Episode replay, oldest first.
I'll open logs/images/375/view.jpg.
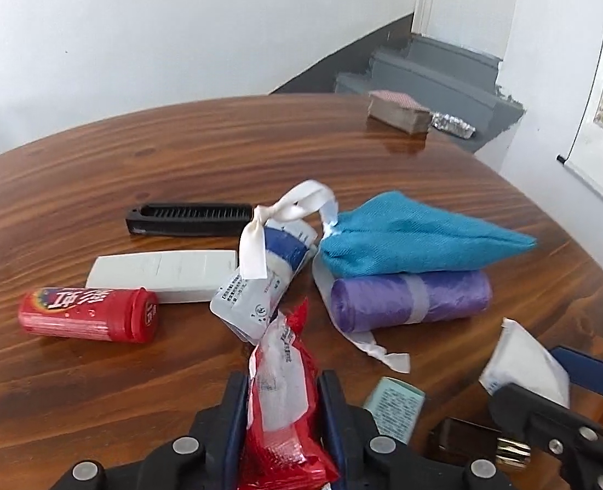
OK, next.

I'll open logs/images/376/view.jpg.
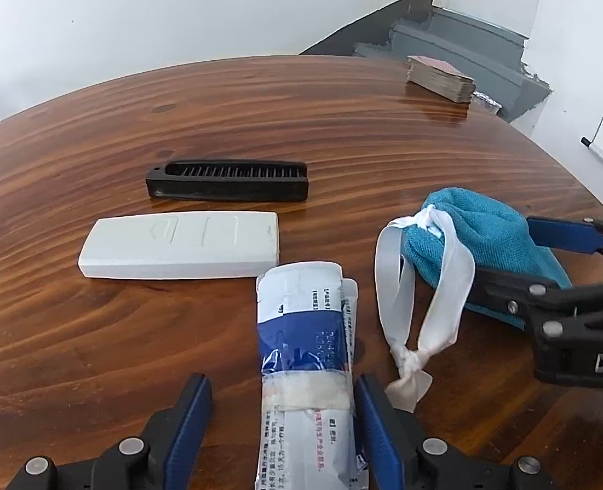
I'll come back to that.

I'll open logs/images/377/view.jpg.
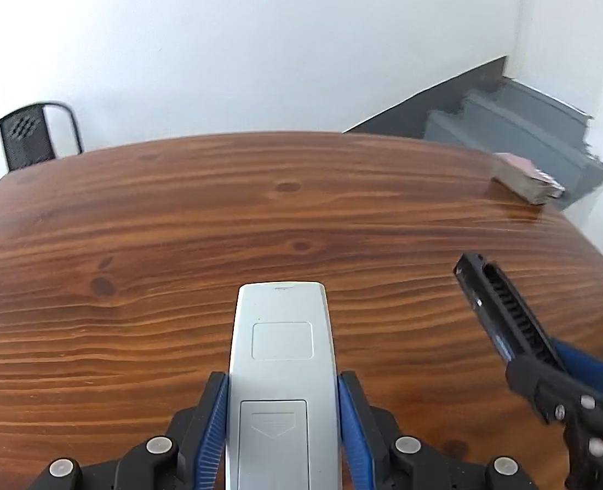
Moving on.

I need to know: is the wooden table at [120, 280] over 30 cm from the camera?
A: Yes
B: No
B
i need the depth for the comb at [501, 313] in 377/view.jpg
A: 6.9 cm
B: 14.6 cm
B
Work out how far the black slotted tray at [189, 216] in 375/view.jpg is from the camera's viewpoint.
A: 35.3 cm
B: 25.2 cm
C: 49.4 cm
B
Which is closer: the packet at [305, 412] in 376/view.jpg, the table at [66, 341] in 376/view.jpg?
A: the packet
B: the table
A
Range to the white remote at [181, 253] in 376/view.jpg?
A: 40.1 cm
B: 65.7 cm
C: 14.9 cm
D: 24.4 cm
C
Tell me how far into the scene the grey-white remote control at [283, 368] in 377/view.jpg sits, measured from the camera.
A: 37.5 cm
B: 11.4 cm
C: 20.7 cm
B
